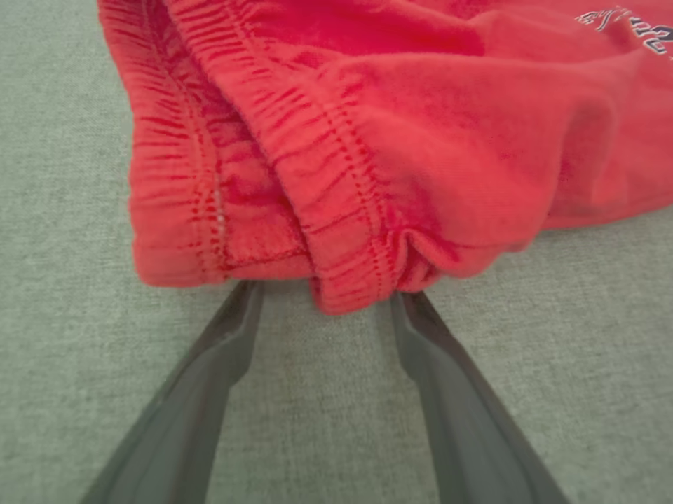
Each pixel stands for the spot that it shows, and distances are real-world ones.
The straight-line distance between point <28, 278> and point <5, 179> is 4.1 cm.
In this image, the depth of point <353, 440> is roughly 8.9 cm.
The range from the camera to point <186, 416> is 6.3 cm.
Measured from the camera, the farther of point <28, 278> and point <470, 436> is point <28, 278>.
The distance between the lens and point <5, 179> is 10.6 cm.
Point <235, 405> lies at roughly 8.8 cm from the camera.
